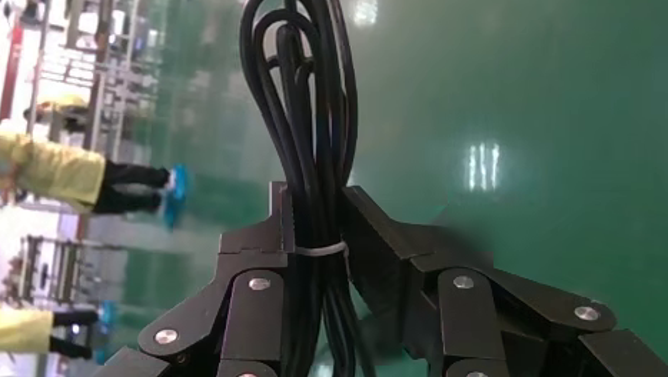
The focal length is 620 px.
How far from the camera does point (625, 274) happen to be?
576 millimetres

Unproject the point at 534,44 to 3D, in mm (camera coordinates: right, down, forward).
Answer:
(215, -156, 696)

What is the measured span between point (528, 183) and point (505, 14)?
20.3 centimetres

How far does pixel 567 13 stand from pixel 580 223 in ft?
0.71

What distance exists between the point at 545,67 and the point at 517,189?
13.2cm

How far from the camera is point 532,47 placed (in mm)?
696

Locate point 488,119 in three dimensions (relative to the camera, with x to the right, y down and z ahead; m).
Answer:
(0.178, -0.081, 0.748)

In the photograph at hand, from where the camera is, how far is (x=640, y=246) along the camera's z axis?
56.7 centimetres

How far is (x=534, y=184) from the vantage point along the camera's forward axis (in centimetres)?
67.9

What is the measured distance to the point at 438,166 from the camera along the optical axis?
82.2 centimetres

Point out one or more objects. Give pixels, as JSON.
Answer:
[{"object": "thin cable", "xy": [299, 54]}]

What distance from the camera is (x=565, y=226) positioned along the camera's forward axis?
0.64 meters

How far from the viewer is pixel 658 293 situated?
0.55 m

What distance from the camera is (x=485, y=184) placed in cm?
74.1
